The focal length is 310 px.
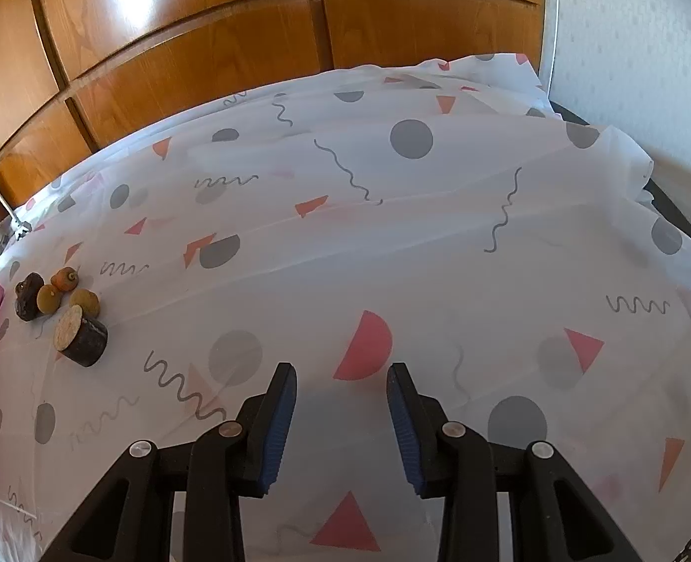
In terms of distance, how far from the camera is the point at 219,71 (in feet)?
1.052

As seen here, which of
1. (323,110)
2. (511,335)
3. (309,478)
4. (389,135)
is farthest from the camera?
(323,110)

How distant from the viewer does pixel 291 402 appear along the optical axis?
0.104 m

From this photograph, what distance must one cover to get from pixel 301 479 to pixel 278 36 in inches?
17.91

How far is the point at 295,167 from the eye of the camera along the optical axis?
0.239 meters

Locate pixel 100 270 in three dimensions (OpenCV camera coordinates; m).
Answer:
(-0.212, -0.011, 0.202)

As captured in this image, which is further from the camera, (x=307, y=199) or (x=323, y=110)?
(x=323, y=110)

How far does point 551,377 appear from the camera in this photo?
0.382 feet

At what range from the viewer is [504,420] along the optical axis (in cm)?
10.9

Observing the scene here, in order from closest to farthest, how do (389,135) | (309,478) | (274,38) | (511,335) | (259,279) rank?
(309,478), (511,335), (259,279), (389,135), (274,38)

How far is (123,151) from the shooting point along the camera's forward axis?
1.055 feet

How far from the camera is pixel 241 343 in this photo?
5.82 inches

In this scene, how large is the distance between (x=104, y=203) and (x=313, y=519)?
364 mm

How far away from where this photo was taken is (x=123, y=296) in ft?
0.584

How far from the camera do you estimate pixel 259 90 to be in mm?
346

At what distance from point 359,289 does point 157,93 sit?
41.3 cm

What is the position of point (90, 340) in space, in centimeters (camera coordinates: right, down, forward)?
(-16.1, 3.6, 14.1)

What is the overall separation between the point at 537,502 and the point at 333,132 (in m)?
0.244

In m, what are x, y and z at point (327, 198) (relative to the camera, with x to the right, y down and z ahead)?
(-0.013, -0.060, 0.216)

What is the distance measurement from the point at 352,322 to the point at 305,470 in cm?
7.3

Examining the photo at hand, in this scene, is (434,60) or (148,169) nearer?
(148,169)

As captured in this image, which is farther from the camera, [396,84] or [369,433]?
[396,84]

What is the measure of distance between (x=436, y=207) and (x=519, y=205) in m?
0.062
